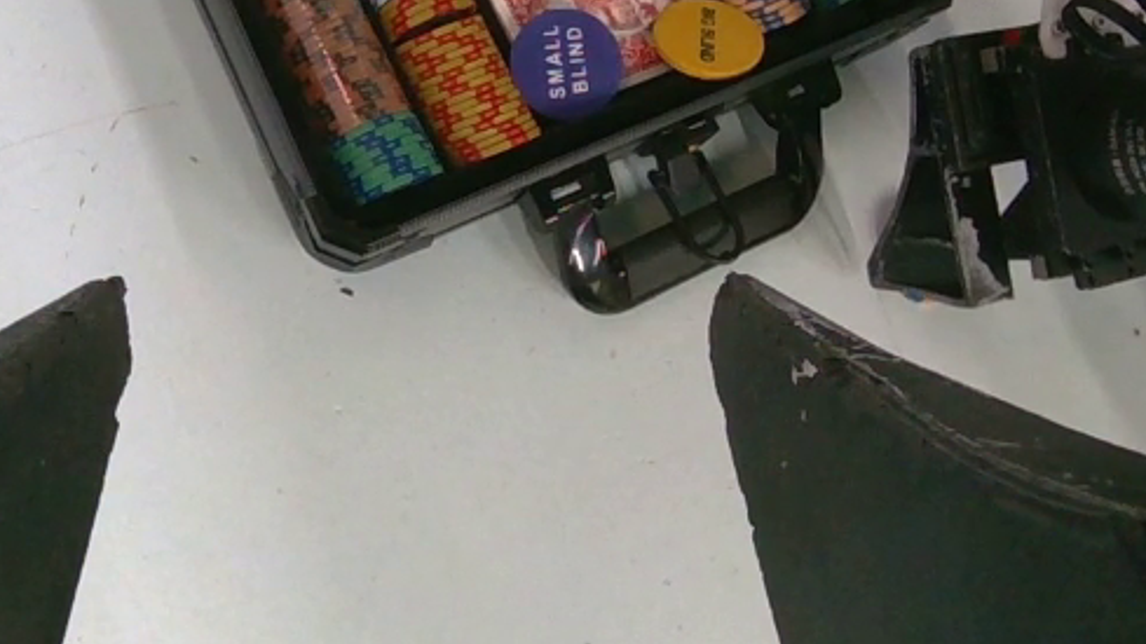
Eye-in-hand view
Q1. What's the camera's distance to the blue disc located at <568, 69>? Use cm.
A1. Looks like 41.9 cm.

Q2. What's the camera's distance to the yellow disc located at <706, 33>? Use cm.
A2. Looks like 43.5 cm.

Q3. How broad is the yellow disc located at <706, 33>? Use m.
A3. I'd say 0.046 m.

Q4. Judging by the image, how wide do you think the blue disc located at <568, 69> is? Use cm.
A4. 4.6 cm

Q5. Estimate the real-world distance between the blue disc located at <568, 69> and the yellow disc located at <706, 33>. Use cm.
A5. I'd say 6.6 cm.

